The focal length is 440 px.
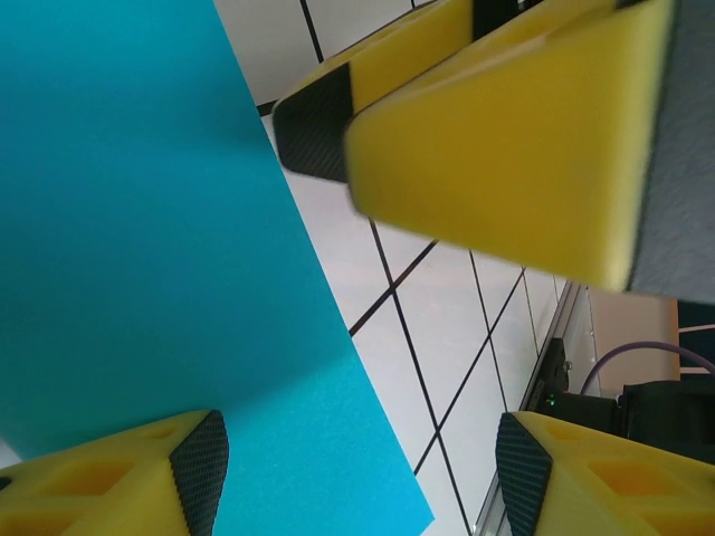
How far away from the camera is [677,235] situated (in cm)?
5.9

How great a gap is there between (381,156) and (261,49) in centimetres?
12.2

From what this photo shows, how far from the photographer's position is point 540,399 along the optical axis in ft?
1.378

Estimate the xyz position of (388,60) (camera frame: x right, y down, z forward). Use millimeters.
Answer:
(8, -49, 102)

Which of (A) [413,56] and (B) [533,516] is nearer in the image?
(B) [533,516]

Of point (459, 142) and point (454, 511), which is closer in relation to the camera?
point (459, 142)

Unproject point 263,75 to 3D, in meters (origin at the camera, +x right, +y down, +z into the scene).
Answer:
(-0.034, -0.071, 0.161)

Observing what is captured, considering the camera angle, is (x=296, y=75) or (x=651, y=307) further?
(x=651, y=307)

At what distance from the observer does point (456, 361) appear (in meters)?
0.288

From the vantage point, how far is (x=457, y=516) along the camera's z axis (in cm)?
28.6

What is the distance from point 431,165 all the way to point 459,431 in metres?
0.266

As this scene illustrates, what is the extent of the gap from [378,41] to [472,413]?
0.268 m

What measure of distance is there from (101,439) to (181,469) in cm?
1.6

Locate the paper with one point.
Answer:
(146, 257)

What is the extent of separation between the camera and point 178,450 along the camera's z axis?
0.073 meters

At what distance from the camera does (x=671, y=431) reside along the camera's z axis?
0.334m

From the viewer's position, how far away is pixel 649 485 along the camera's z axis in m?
0.067

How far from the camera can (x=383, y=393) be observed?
22.0 cm
